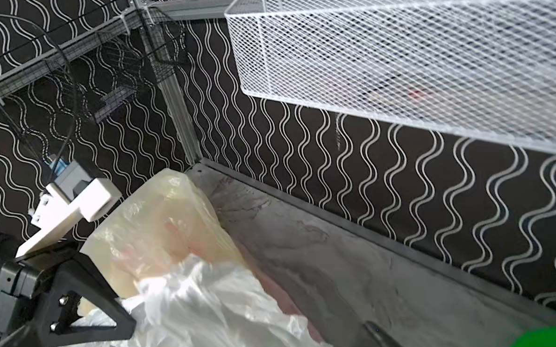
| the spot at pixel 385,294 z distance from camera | 54.6 centimetres |
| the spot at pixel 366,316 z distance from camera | 52.1 centimetres |
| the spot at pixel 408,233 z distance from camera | 62.2 centimetres |
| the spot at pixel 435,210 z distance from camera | 56.5 centimetres |
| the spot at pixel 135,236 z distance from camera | 57.5 centimetres |
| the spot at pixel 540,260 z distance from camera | 51.7 centimetres |
